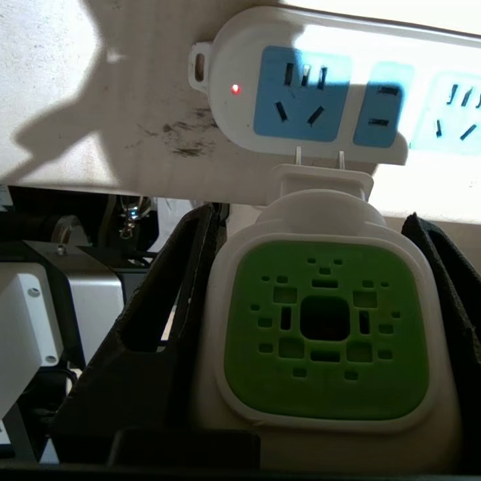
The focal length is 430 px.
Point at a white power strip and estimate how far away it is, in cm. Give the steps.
Position in the image: (398, 101)
Edges: (392, 163), (411, 27)
Apparent size = sqrt((411 - 392)^2 + (163 - 27)^2) = 137 px
True size: about 5.3 cm
Distance from the camera = focal length * true size / apparent size = 430 * 5.3 / 137 = 16.6 cm
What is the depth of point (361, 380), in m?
0.076
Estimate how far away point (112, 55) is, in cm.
17.6
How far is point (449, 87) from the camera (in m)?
0.167
